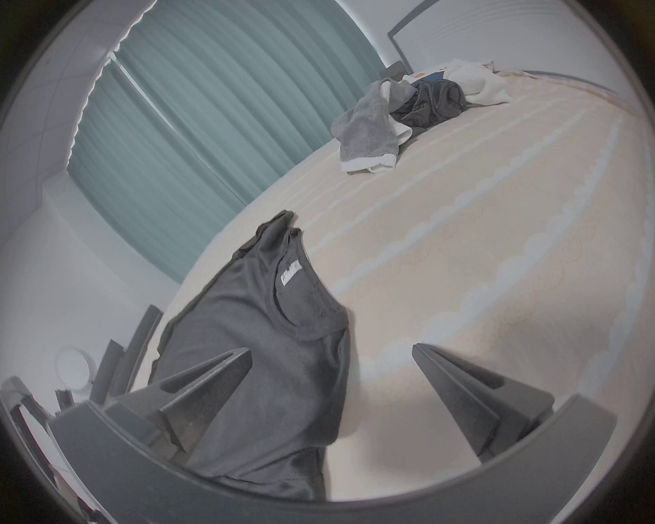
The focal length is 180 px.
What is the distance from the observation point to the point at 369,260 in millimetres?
152

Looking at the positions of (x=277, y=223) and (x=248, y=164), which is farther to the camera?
(x=248, y=164)

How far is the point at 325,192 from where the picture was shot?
0.333 meters

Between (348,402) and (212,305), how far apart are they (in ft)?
1.095

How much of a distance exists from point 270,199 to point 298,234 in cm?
51.3

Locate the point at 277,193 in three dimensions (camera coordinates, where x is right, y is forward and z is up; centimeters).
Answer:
(-20.0, 67.7, 27.8)

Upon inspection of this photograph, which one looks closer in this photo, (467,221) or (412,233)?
(467,221)

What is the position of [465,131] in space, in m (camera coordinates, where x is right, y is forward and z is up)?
(0.219, 0.193, 0.207)

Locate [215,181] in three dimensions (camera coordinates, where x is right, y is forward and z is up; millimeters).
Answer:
(-1022, 1370, 744)

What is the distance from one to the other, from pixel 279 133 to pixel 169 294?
7.849 ft

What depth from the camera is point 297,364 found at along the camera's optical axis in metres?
0.122

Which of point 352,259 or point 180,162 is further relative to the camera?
point 180,162

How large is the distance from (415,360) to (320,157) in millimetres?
781

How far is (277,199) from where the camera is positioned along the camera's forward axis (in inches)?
23.31

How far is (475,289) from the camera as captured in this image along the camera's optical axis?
0.084m

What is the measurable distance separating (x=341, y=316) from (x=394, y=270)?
53 millimetres

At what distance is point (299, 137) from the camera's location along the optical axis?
1.255 m

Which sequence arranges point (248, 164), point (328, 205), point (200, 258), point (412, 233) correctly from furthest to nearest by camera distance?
point (248, 164), point (200, 258), point (328, 205), point (412, 233)

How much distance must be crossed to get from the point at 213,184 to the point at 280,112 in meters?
0.866

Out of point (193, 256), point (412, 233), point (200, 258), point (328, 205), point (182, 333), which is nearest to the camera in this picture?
point (412, 233)

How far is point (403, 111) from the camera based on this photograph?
0.896ft

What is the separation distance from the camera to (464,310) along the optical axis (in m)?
0.082

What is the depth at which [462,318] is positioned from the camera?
0.264 feet
